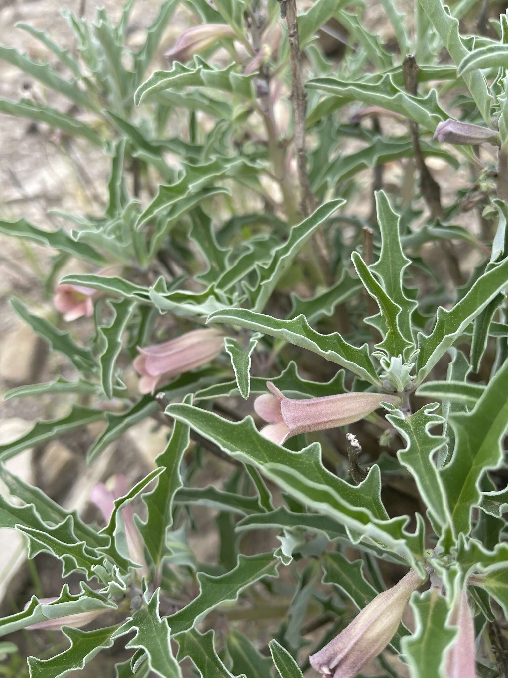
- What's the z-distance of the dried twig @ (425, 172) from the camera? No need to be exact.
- 23 cm
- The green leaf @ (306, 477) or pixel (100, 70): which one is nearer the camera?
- the green leaf @ (306, 477)
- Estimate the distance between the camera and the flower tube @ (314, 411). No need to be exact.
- 17 cm
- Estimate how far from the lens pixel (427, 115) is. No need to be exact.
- 19 cm
